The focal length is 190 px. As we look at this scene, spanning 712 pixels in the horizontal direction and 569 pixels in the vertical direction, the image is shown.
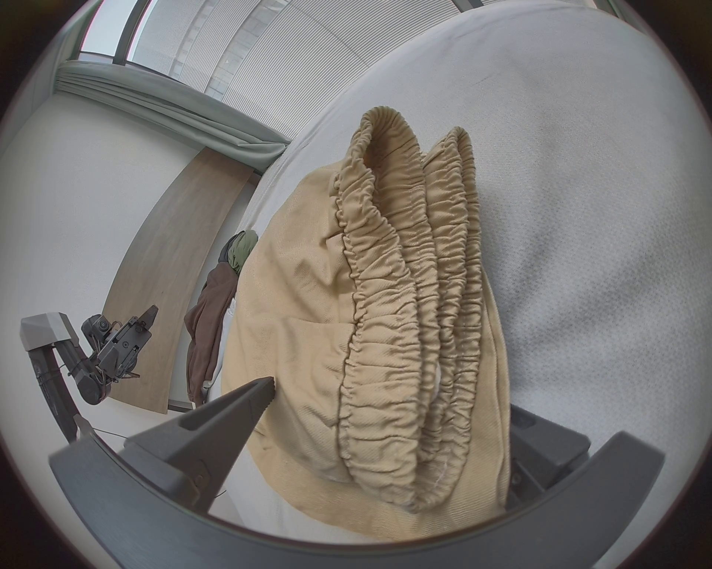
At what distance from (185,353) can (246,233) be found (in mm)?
677

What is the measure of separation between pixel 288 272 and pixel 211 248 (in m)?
1.067

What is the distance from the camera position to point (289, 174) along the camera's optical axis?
1.401 feet

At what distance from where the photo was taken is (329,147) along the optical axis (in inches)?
10.75

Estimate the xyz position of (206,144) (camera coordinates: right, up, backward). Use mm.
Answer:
(-908, 858, -816)

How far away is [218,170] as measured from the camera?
95.0 centimetres

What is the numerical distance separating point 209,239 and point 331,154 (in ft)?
3.136

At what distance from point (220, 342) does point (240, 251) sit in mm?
204

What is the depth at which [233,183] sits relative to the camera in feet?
3.322

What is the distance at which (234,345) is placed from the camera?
0.137 m

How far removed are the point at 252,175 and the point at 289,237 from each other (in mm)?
1422

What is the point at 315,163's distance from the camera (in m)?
0.290

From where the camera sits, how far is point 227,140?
84.8 centimetres

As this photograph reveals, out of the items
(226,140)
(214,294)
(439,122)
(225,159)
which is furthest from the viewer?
(225,159)

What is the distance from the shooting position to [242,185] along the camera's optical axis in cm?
105.6

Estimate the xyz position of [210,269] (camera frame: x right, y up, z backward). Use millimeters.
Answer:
(-743, 80, -844)

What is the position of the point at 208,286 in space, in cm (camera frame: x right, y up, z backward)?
(-40.5, -0.3, -45.0)

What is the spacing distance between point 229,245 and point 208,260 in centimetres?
54.9

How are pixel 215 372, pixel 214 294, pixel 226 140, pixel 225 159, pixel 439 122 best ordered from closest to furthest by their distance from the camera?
pixel 439 122 → pixel 215 372 → pixel 214 294 → pixel 226 140 → pixel 225 159

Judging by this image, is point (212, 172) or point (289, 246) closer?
point (289, 246)

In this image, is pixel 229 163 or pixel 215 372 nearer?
pixel 215 372

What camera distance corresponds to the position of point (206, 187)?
2.888 ft

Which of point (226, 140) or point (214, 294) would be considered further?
point (226, 140)
